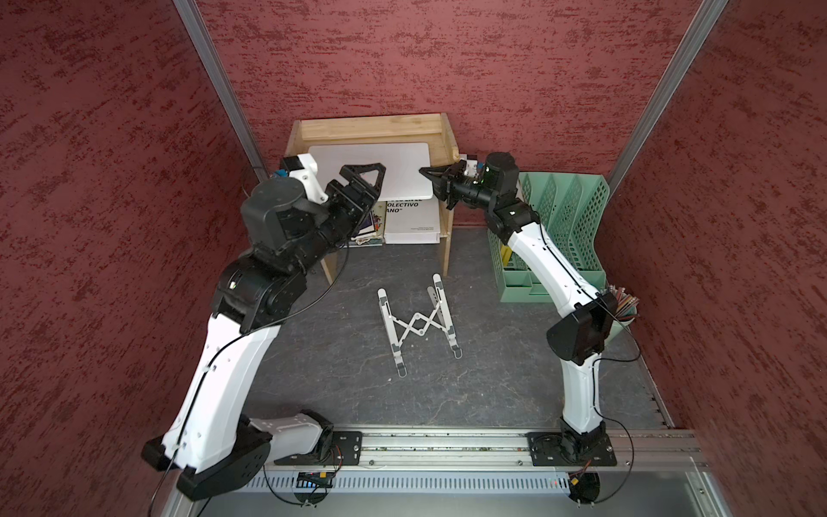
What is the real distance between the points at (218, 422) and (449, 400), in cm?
59.5
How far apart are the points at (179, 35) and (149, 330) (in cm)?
66.2
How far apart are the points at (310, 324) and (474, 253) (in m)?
0.610
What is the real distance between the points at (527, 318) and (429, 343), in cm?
32.5
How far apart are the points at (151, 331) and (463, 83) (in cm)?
93.6
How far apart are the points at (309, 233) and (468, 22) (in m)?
0.680
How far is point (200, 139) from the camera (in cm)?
78.3
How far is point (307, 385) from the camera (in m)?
0.857
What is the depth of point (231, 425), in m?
0.380
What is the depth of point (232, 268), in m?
0.364
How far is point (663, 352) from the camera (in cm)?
87.3
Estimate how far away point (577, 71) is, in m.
0.828
